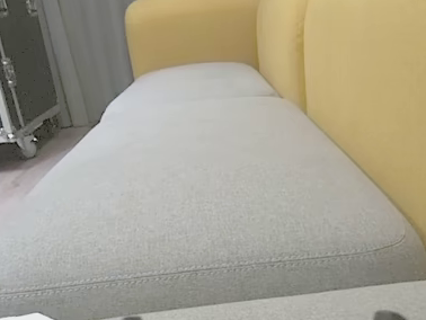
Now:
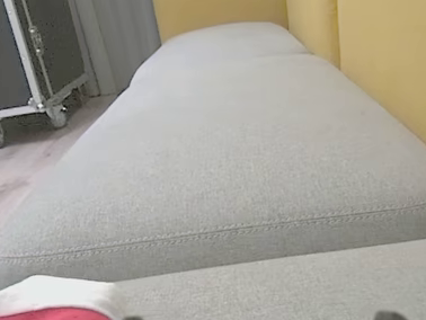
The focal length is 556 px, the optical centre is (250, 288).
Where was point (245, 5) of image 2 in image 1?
[217, 45]
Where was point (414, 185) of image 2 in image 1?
[367, 231]
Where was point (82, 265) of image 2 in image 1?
[43, 304]
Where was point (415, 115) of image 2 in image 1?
[372, 162]
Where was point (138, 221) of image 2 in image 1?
[99, 261]
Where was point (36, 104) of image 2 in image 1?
[6, 134]
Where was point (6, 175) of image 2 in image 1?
out of view
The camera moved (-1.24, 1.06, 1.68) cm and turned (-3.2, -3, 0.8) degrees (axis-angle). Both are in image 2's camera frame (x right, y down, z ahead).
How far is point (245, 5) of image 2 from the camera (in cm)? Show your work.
Match in image 1: (217, 45)
Lens distortion: small
With the camera's turn undone = (217, 45) rotated by (3.2, 3, -0.8) degrees = (242, 8)
Parallax in x = 242 − 245 = -3 px, too small to triangulate
Depth ≈ 247.4 cm
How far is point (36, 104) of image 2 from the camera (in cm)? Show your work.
Match in image 1: (6, 134)
Lens distortion: small
With the camera's turn undone = (6, 134) rotated by (3.2, 3, -0.8) degrees = (34, 107)
Parallax in y = 107 − 104 = 3 px, too small to triangulate
Depth ≈ 243.2 cm
